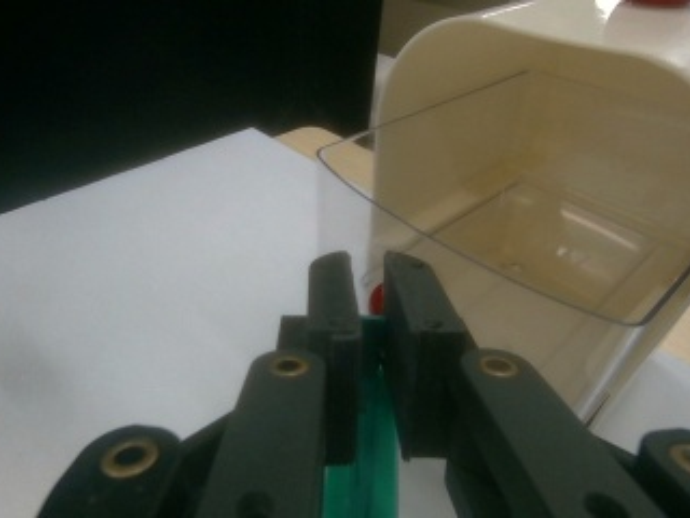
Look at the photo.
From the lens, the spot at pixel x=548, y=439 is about 55 millimetres away.
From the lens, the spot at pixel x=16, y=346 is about 308 millimetres away.
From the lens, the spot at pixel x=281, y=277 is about 374 millimetres away.
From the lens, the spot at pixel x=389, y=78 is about 183 millimetres away.
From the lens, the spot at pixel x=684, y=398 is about 308 millimetres away.
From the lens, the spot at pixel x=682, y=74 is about 118 millimetres away.
